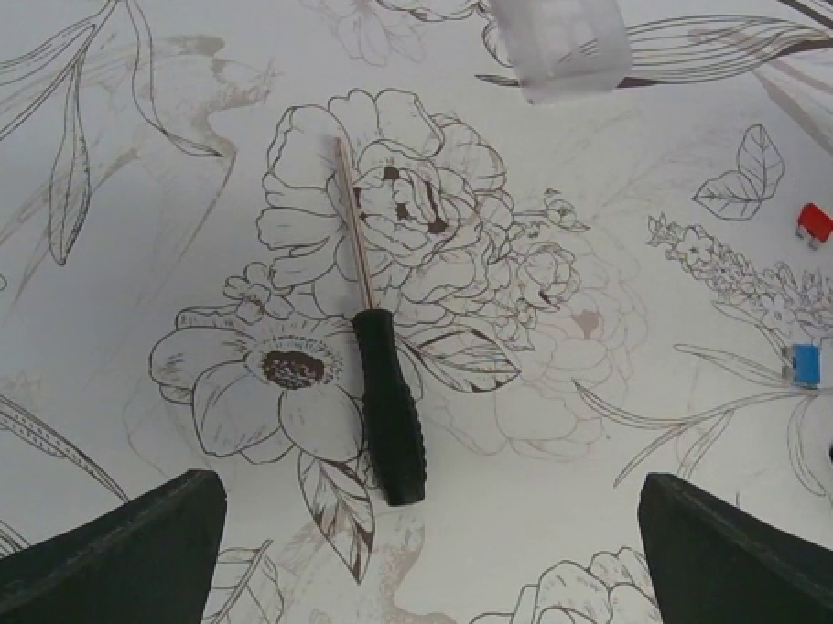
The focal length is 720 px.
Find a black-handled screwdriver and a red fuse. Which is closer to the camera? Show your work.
Black-handled screwdriver: at (390, 410), depth ≈ 26.4 cm
Red fuse: at (813, 227), depth ≈ 36.2 cm
Compare the depths: 26.4 < 36.2
Answer: black-handled screwdriver
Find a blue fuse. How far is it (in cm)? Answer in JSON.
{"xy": [800, 359], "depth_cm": 34.6}
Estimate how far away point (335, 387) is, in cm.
27.4
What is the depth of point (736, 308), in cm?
34.1
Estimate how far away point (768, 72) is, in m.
0.374
